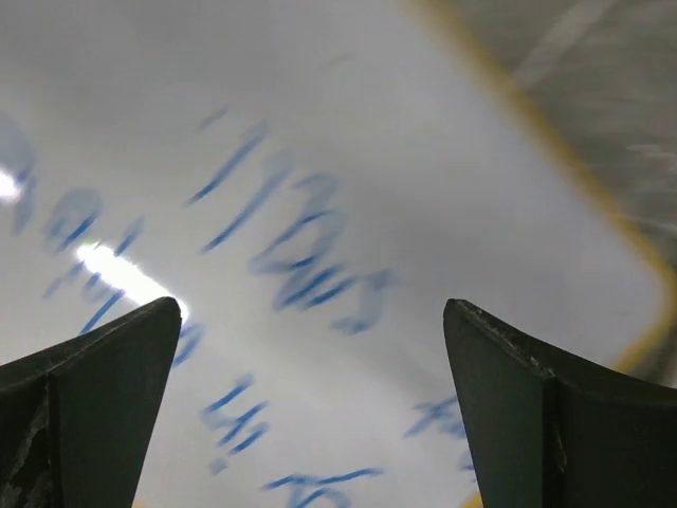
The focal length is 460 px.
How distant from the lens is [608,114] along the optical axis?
231 mm

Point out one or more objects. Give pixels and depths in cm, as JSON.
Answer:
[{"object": "written whiteboard", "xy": [295, 160], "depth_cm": 22.0}]

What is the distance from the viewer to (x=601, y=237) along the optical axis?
236 mm

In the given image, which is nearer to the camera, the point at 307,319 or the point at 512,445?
the point at 512,445

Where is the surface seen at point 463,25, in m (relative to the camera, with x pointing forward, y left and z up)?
(0.222, -0.061, 0.111)

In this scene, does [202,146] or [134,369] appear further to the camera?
[202,146]

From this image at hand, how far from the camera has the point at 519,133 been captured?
228 mm

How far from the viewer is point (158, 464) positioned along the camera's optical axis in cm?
22.9

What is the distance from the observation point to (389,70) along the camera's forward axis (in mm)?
220

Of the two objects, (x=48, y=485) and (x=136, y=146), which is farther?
(x=136, y=146)

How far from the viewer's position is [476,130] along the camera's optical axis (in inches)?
8.87

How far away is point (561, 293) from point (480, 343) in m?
0.145

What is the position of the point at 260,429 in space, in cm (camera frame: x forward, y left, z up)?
(23.1, 3.9, -8.8)

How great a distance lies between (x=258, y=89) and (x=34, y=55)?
0.105m

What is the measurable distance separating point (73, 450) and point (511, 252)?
0.668ft

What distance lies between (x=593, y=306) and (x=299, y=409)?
0.160 m

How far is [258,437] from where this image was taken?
9.12 inches

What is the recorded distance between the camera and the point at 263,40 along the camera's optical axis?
21.4 centimetres
